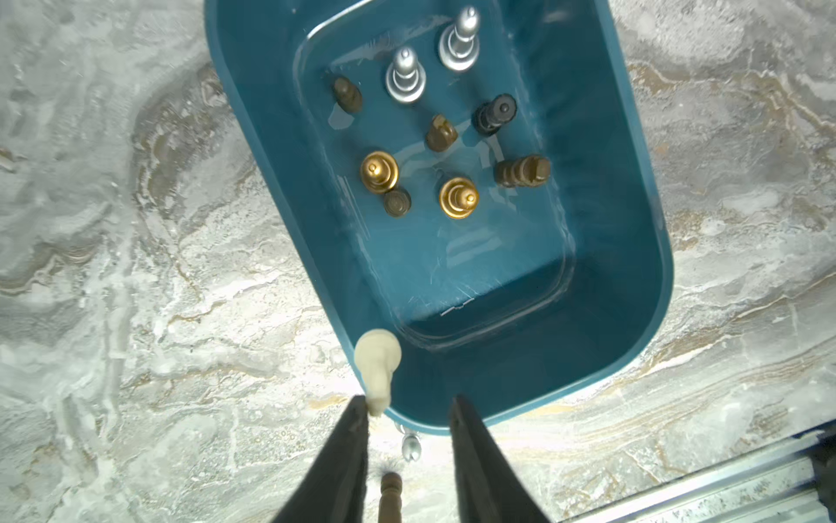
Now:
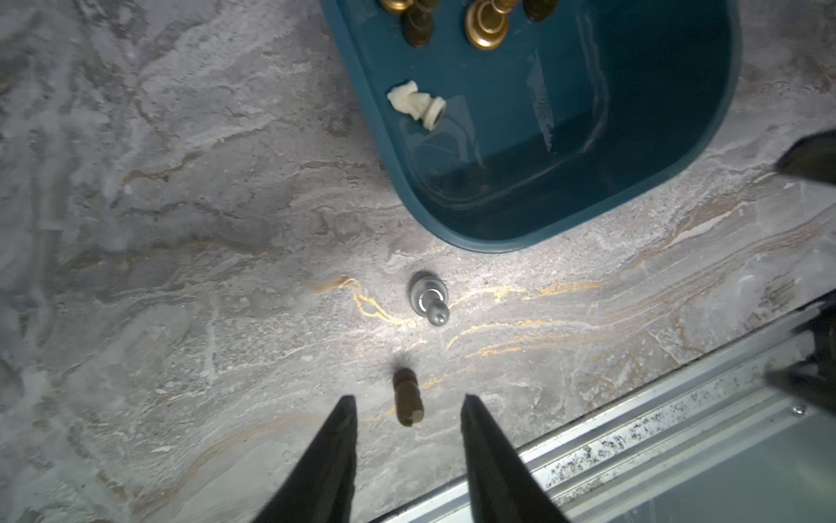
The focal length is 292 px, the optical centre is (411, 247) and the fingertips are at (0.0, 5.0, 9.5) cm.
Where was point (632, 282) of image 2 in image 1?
[607, 406]
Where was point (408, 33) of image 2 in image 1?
[389, 209]
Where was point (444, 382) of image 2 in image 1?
[427, 485]
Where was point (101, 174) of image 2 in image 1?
[152, 318]
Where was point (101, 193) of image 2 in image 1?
[152, 331]
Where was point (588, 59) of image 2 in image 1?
[557, 216]
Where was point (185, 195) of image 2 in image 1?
[213, 332]
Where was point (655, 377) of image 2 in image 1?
[633, 492]
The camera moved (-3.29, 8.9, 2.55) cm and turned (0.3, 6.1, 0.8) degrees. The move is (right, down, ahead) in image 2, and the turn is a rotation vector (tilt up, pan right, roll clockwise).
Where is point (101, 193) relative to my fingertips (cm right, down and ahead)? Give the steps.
Same point in image 1: (152, 331)
Lens distortion: small
With the camera's turn undone = (152, 331) rotated by (-0.3, -6.1, -0.8) degrees = (91, 346)
Disparity in y = 346 - 193 = 153 px
Pixels from centre = 346 - 247 = 99 px
Depth = (focal length * move down - pixels from centre * move ahead) / disparity = (292 * 8.9 - 99 * 2.55) / 153 = (2598.8 - 252.45) / 153 = 2346.35 / 153 = 15.3 cm
Right of the camera: about -16.3 cm
Down from the camera: about -2.6 cm
Offset = (right, down, depth) - fingertips = (-16.3, -2.6, 15.3) - (0.0, 5.0, 9.5) = (-16.3, -7.6, 5.8) cm
Between the fingers? no
